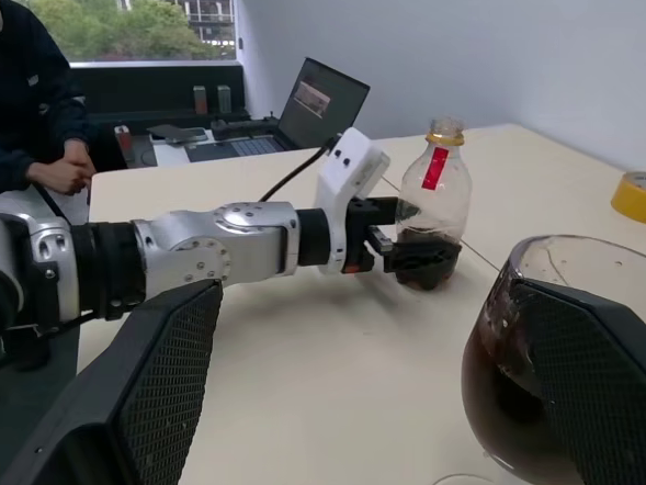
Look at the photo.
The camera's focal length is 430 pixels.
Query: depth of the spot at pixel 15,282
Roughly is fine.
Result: 0.23 meters.
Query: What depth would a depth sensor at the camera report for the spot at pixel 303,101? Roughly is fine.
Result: The depth is 1.19 meters.
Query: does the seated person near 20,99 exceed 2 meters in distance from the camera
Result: No.
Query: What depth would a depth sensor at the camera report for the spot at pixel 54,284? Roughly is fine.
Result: Close to 0.25 meters.
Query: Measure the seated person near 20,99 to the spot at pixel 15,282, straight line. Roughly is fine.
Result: About 1.02 meters.
